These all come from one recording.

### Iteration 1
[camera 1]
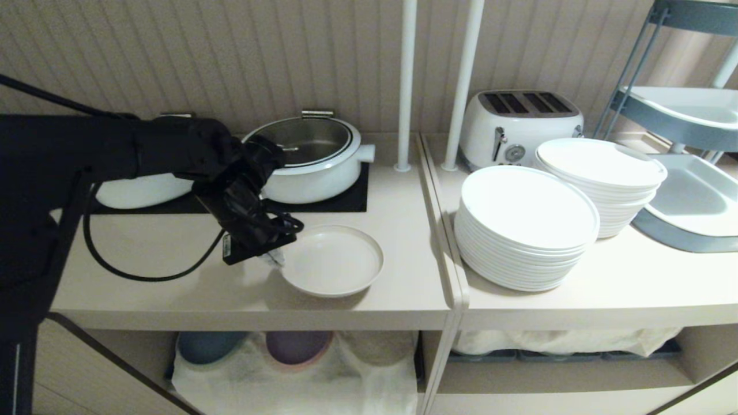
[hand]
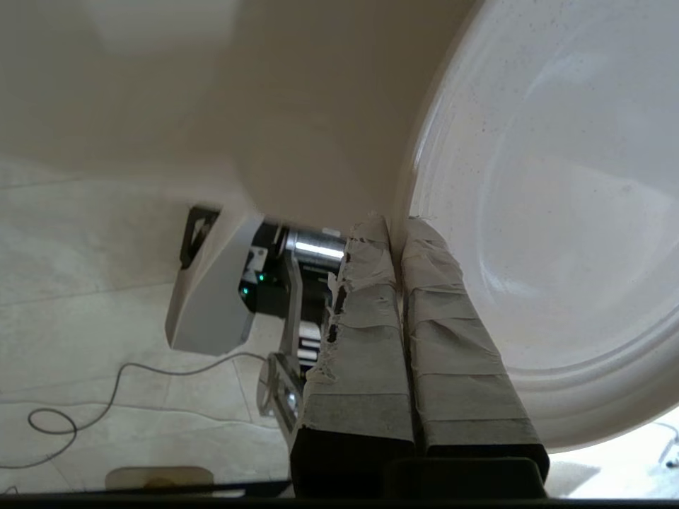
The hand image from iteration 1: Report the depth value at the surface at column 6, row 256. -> 119 cm

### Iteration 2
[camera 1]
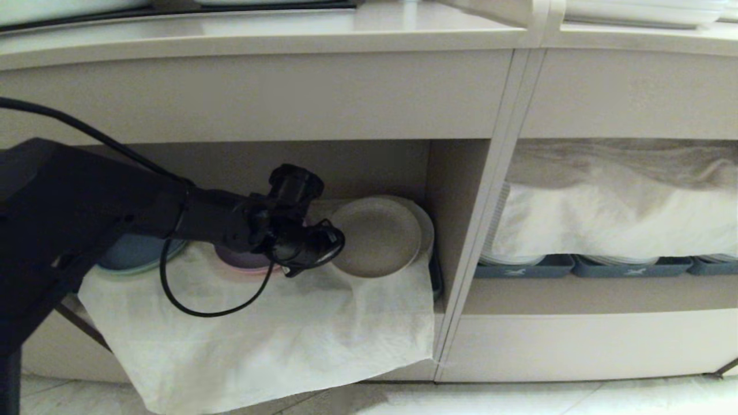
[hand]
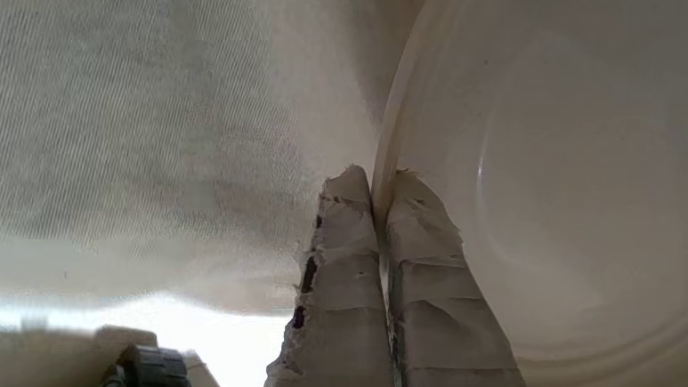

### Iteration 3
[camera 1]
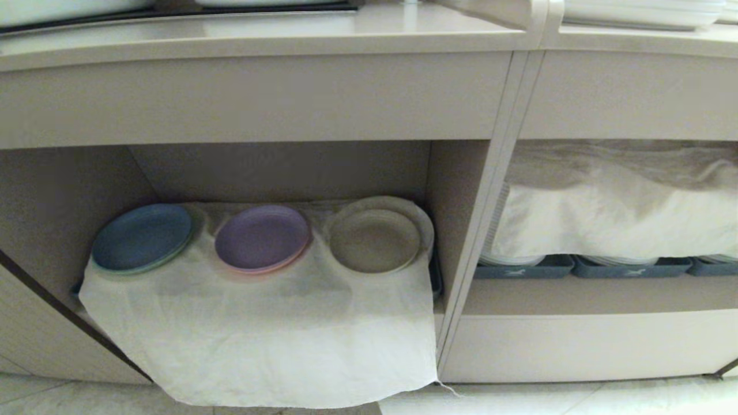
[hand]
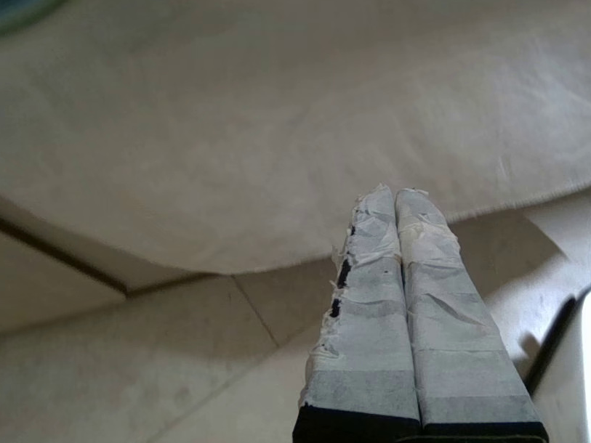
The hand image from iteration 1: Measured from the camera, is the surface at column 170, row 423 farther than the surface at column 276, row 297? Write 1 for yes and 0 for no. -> 1
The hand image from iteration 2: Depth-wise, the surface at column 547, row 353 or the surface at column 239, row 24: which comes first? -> the surface at column 239, row 24
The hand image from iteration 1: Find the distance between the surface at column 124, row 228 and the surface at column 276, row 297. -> 43 cm
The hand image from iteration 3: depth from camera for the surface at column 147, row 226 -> 46 cm
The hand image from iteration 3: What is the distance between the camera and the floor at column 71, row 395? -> 79 cm
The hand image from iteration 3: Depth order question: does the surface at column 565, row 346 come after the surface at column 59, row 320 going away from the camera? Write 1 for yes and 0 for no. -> 0
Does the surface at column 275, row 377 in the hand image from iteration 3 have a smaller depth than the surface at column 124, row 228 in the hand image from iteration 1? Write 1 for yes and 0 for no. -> 1
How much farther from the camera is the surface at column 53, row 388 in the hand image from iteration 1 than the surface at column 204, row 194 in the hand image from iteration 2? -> 128 cm
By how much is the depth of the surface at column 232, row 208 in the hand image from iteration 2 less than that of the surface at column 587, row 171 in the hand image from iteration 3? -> 25 cm
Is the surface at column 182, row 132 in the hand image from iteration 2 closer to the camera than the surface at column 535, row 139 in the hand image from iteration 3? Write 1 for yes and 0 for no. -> 1
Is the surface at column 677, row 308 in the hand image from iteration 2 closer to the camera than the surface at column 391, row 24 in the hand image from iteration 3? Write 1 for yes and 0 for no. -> 1
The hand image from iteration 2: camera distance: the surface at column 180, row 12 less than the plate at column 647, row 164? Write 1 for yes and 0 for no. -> 1
